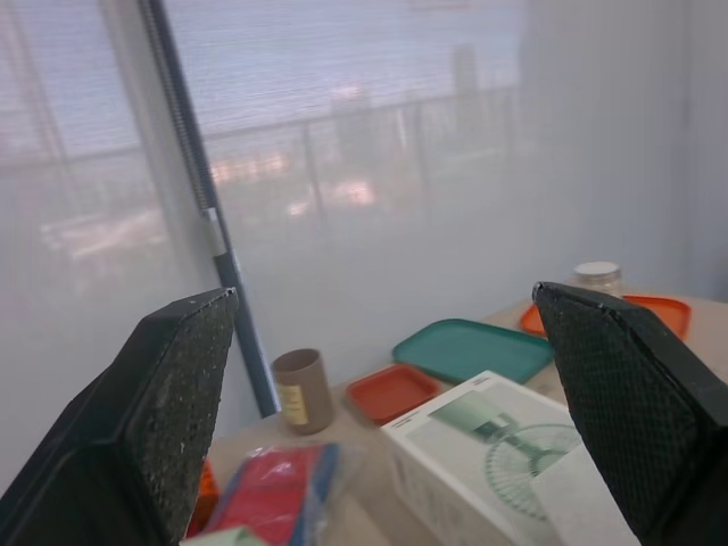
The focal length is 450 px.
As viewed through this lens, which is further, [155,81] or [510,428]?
[155,81]

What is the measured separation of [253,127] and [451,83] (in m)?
0.437

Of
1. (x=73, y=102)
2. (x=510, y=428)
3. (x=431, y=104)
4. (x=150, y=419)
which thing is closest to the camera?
(x=150, y=419)

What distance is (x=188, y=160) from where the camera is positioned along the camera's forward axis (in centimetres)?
71.8

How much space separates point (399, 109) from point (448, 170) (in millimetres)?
171

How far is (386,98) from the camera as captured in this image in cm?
89.1

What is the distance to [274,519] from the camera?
0.452 metres

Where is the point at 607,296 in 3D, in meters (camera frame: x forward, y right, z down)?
(0.086, 0.047, 0.005)

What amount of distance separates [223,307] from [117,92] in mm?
750

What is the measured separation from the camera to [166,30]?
0.669m

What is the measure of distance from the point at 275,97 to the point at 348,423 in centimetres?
56.8

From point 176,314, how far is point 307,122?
2.658 ft

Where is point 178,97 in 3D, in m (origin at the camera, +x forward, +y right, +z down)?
(0.692, -0.290, -0.272)

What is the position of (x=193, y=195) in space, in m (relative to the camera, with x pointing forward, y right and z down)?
(0.749, -0.286, -0.129)

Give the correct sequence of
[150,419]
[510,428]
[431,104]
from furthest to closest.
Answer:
[431,104] > [510,428] > [150,419]

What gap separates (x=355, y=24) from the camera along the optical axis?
2.760 feet

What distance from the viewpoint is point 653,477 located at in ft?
0.217

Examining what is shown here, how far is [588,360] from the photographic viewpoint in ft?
0.270

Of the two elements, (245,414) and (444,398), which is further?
(245,414)

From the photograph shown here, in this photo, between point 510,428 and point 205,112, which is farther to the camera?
point 205,112

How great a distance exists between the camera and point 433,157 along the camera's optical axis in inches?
37.76

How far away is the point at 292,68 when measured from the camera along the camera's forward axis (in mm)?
803

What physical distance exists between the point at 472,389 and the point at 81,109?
695mm
